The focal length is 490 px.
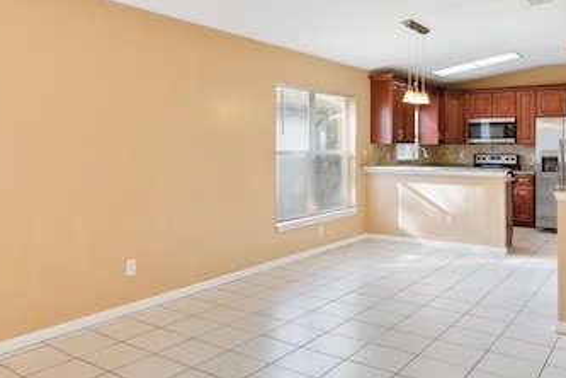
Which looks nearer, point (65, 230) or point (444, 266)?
point (65, 230)

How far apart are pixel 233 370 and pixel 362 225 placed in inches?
175

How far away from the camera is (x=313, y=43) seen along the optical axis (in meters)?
5.26

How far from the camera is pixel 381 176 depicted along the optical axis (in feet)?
23.1

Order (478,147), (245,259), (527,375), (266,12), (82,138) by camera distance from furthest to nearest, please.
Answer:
(478,147)
(245,259)
(266,12)
(82,138)
(527,375)

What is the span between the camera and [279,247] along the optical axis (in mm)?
5518

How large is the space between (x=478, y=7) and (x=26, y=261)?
13.4ft

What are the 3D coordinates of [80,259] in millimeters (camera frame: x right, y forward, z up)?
(-1459, 3542, -503)

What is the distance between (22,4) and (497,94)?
729 cm

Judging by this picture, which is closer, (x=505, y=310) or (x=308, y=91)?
(x=505, y=310)

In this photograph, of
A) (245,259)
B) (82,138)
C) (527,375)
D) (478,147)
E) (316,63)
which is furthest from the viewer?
(478,147)

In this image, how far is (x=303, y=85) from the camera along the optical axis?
576cm

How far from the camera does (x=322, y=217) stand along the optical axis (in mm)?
6199

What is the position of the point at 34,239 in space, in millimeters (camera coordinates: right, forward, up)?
(-1658, 3269, -330)

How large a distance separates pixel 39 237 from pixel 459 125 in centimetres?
723

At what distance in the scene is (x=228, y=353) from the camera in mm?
3183

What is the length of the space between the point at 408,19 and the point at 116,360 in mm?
3750

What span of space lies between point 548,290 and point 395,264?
1.53 meters

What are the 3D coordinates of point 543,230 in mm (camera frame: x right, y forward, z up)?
(3956, 7648, -622)

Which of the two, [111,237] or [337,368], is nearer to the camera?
[337,368]

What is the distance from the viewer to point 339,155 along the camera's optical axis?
670 cm

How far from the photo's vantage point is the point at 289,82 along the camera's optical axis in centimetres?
552

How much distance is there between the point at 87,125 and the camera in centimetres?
352
